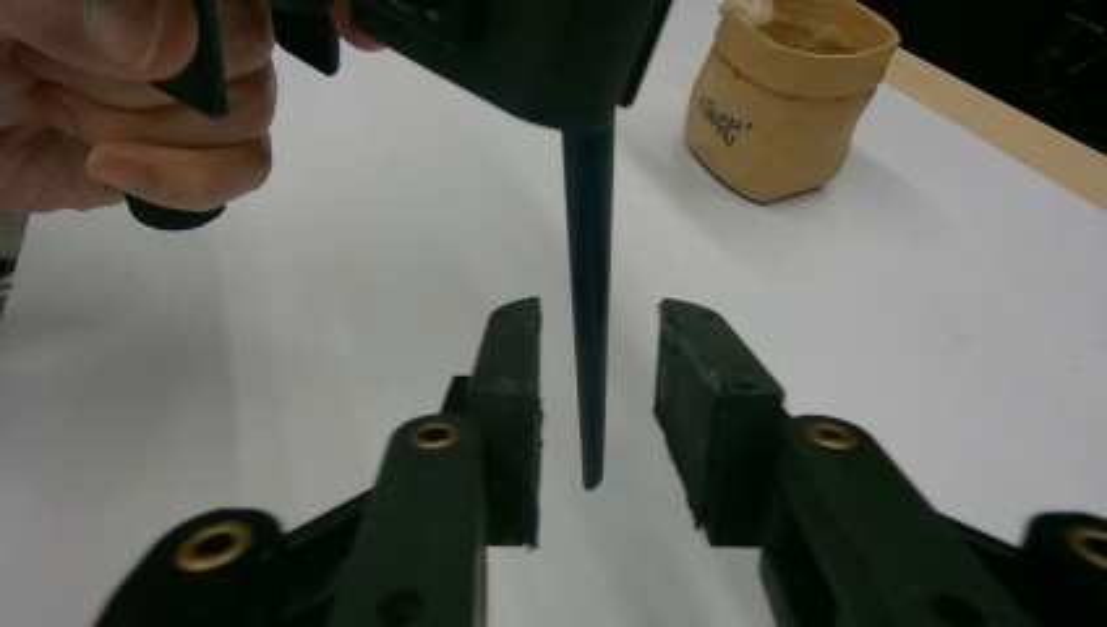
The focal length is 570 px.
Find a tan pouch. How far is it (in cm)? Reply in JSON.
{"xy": [789, 79], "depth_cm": 23.7}
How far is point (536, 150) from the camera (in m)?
0.310
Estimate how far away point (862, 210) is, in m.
0.284
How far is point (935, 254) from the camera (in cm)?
26.3
